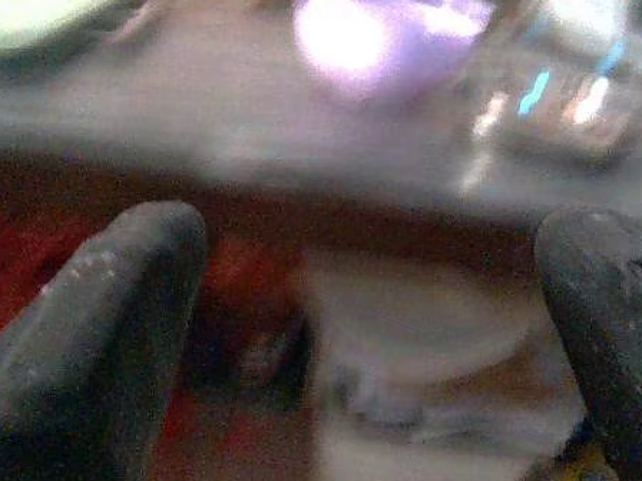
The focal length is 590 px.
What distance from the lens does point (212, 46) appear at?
0.49m

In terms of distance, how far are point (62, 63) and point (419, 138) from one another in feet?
0.81

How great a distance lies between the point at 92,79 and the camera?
38.2 cm

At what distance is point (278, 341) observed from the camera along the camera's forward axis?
97.7 centimetres

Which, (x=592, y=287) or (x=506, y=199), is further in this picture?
(x=506, y=199)

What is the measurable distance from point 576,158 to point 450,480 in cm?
64.3

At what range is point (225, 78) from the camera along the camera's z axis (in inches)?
16.60

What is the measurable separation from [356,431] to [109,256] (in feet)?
2.53

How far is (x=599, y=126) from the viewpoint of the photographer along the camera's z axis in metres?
0.40

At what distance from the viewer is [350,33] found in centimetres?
35.9

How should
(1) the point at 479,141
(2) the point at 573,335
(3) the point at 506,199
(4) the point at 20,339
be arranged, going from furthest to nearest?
(1) the point at 479,141
(3) the point at 506,199
(2) the point at 573,335
(4) the point at 20,339

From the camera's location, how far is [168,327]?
81 millimetres

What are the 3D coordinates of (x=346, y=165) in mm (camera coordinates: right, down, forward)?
(14, -43, 329)

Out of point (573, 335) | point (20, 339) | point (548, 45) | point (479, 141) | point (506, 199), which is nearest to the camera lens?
point (20, 339)

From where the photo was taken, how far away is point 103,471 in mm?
65

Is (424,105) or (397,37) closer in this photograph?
(397,37)

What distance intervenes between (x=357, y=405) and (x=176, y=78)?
1.767 ft

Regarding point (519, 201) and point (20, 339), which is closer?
point (20, 339)

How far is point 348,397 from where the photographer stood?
0.80 metres

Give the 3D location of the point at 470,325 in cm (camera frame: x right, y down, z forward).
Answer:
(22.4, 12.7, 86.9)

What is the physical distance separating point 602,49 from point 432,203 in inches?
18.53

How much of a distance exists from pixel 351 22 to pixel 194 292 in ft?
0.98

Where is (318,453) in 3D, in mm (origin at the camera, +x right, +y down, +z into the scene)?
(-3, 316, 883)
